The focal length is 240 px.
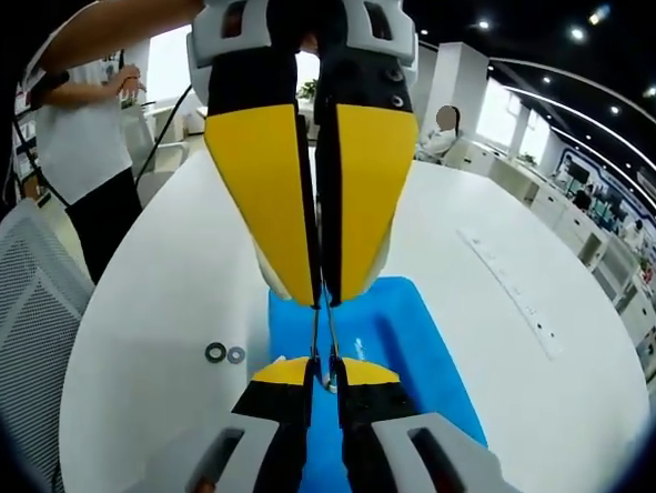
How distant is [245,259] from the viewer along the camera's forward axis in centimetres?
26.6

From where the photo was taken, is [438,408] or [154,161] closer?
[438,408]

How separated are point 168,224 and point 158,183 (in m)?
1.117

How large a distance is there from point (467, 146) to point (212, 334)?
4.033 meters

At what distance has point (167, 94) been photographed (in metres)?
2.887

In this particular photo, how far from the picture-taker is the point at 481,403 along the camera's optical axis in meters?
0.148

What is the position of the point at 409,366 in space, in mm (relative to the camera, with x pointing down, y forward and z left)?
(102, 173, -69)

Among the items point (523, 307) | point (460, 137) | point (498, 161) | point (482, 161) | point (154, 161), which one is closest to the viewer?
point (523, 307)

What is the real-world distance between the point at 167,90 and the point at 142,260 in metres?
4.765

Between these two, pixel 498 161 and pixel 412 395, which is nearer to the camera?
pixel 412 395

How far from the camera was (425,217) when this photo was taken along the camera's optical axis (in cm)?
41.8

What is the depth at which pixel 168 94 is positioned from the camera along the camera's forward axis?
289.5cm

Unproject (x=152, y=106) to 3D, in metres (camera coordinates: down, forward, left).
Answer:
(-2.640, 2.849, 3.248)

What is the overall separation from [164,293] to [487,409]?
349mm

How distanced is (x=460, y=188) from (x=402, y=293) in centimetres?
58.7

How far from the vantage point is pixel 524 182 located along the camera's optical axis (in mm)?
2105

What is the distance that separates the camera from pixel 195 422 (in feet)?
0.384

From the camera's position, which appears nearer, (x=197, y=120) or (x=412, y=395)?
(x=412, y=395)

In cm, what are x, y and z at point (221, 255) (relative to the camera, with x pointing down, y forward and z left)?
(1.1, 26.4, 12.9)

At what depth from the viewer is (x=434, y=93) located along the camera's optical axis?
326.1 cm

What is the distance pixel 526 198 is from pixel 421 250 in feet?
10.436

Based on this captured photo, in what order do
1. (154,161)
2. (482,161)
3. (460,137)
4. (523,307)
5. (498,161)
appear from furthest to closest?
(482,161)
(498,161)
(460,137)
(154,161)
(523,307)

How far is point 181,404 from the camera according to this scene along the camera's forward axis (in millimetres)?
125
